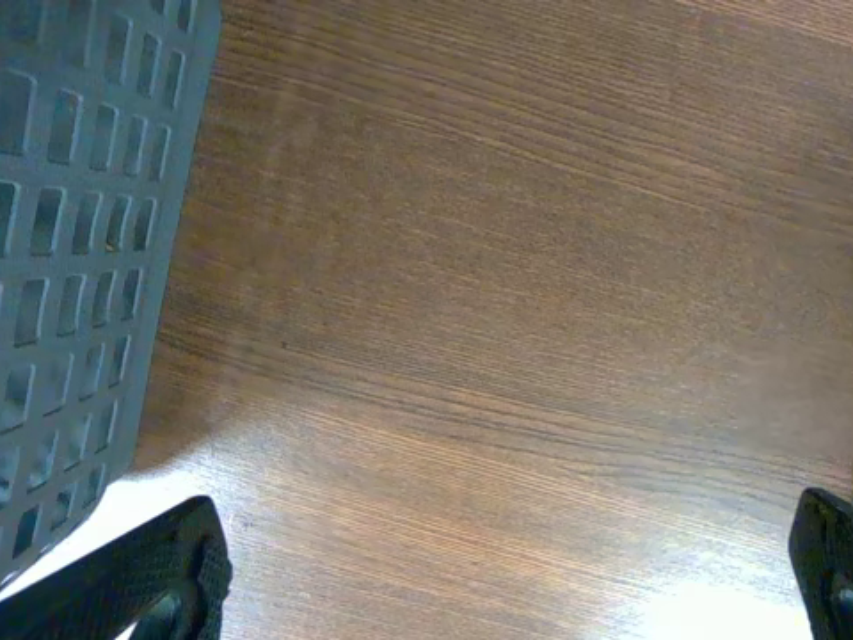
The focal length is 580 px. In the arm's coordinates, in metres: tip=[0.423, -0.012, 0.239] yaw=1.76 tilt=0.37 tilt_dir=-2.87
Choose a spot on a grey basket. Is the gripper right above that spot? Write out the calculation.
Grey basket: at (73, 73)
Spot straight below the gripper: (524, 341)
Offset right in the picture ≈ -0.175 m
Offset up in the picture ≈ 0.117 m
Picture right, in the arm's axes = (cos(yaw), sin(yaw)) = (cos(1.76), sin(1.76)) = (-0.188, 0.982)
Picture up, in the arm's axes = (-sin(yaw), cos(yaw)) = (-0.982, -0.188)
Move = offset right × picture right + offset up × picture up = -0.175 × (-0.188, 0.982) + 0.117 × (-0.982, -0.188) = (-0.082, -0.194) m
Target = tip + move = (0.423, -0.012) + (-0.082, -0.194) = (0.341, -0.206) m
Length of the move = √((-0.082)² + (-0.194)²) = 0.211 m
Lined up (within 0.02 m)? 0.211 ≥ 0.02, so no
